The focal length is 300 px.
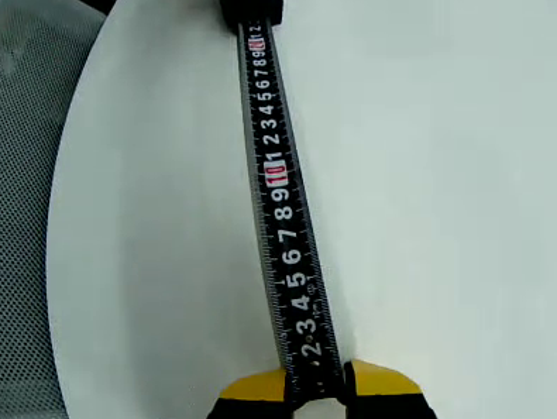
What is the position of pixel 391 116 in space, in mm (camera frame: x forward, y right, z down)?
(151, 61, -53)

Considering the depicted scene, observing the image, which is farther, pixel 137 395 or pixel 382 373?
pixel 137 395

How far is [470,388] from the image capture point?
10.1 cm

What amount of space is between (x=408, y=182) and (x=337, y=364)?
0.092 metres

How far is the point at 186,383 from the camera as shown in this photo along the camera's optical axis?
0.127 metres

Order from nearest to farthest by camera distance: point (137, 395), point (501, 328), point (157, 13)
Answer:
point (501, 328), point (137, 395), point (157, 13)

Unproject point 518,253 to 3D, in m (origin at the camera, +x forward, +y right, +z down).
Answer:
(0.115, 0.122, 0.021)

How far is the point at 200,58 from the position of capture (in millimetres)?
193

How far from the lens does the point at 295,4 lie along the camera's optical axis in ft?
0.648

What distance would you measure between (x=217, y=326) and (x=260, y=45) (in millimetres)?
166

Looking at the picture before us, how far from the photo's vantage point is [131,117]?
187mm

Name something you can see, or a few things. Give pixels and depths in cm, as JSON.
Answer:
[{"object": "black blade", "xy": [279, 189], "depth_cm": 13.5}]

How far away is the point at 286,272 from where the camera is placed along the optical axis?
4.79 inches

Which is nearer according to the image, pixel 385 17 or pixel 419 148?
pixel 419 148

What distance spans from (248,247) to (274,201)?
0.027 m

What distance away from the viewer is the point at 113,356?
0.454ft

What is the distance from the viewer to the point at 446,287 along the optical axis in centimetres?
11.9

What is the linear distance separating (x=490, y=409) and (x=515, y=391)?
0.017 meters
